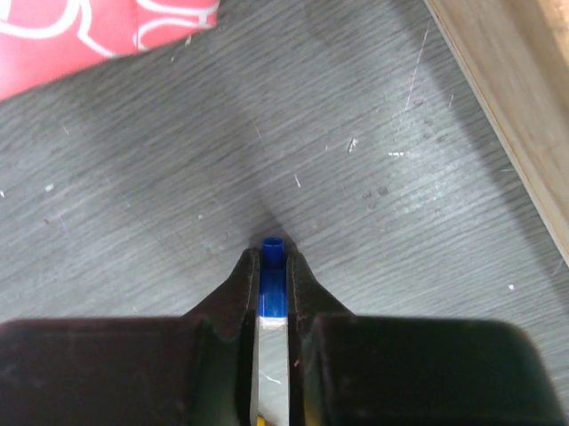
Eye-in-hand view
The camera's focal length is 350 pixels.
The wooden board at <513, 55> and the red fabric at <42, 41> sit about 13 centimetres from each other.
